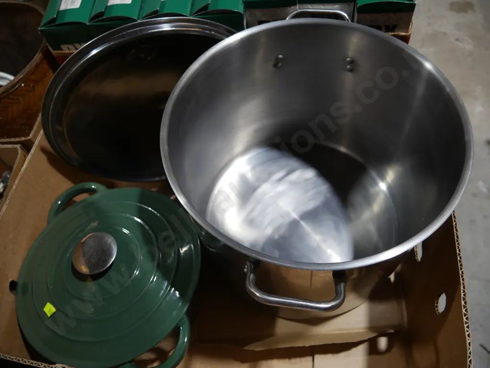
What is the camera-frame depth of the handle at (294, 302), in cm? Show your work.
Opposite edges: (245, 281), (345, 293)
Actual span across the view ~ 10.0 cm
Span in pixels = sqrt((345 - 245)**2 + (293 - 281)**2) = 101 px
Focal length ~ 400 px
Depth = focal length * actual span / span in pixels = 400 * 10.0 / 101 = 39.6 cm
